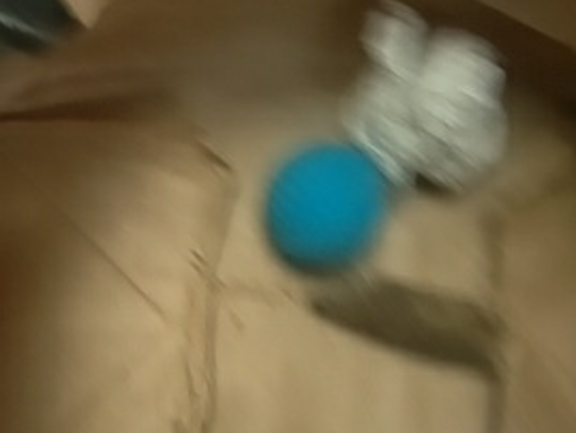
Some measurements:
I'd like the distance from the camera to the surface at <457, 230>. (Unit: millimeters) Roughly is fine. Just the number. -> 266
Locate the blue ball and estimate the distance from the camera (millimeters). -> <326, 202>, 231 mm
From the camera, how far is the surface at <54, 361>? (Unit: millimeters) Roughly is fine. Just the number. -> 238
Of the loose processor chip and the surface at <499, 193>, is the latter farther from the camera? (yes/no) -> Not found
